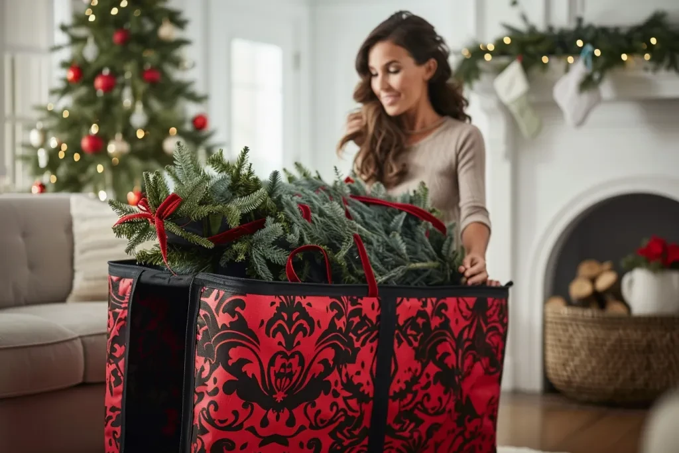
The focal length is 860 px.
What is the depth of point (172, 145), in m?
4.664
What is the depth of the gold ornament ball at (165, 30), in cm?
478.9
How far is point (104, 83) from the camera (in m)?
4.586
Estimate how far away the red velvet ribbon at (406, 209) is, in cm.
163.4
